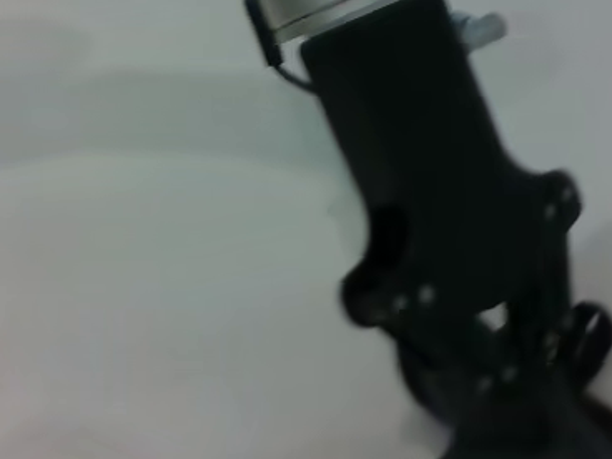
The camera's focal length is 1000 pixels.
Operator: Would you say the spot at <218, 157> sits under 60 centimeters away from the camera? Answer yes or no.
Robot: yes
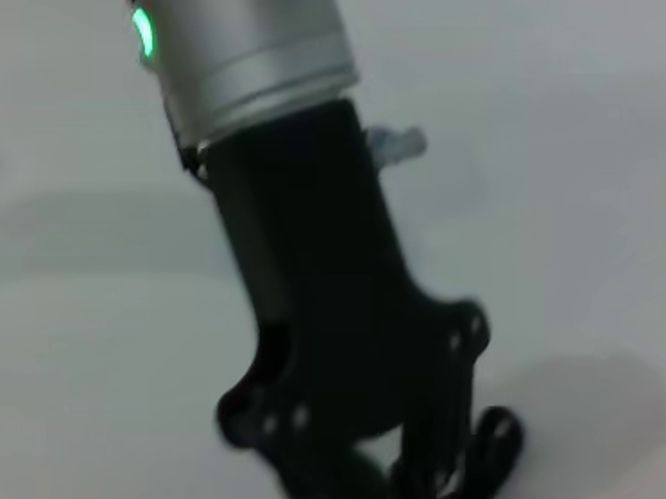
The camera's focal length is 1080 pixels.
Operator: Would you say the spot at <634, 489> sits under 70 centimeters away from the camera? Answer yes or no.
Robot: yes
